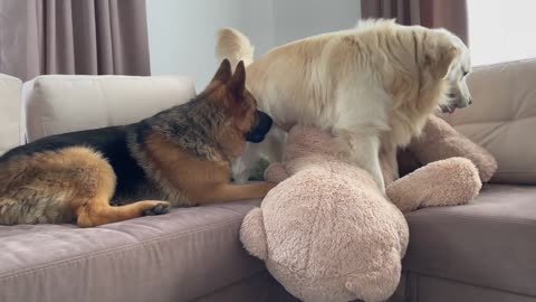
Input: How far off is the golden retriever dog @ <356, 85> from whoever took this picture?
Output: From where the picture was taken, the golden retriever dog @ <356, 85> is about 8.3 feet away.
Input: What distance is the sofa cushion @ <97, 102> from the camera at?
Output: The depth at the sofa cushion @ <97, 102> is 9.1 feet.
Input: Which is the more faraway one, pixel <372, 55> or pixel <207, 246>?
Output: Comparing pixel <207, 246> and pixel <372, 55>, the more distant object is pixel <372, 55>.
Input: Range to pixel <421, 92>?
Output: The depth at pixel <421, 92> is 8.5 feet.
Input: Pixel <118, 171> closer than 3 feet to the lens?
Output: No.
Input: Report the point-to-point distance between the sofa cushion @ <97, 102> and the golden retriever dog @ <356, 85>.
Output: The Euclidean distance from the sofa cushion @ <97, 102> to the golden retriever dog @ <356, 85> measures 3.1 feet.
